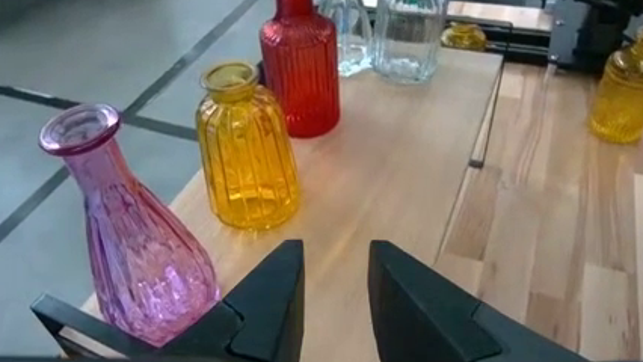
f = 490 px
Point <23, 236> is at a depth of one hundred seventy-four centimetres.
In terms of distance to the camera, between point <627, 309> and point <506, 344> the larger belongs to point <627, 309>.
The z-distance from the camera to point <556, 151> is sixty centimetres.
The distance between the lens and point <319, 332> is twenty-eight centimetres.
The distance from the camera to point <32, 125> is two hundred twenty-eight centimetres.
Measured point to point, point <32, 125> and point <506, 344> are two hundred sixty-five centimetres apart.
